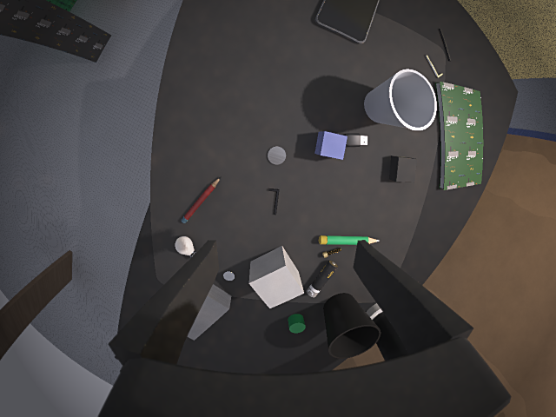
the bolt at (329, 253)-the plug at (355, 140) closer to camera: plug
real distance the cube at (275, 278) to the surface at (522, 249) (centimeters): 60
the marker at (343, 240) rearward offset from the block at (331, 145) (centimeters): 6
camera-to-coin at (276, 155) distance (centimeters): 27
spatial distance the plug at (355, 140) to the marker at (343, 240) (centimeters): 14
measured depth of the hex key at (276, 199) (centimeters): 29
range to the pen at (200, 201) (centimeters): 28
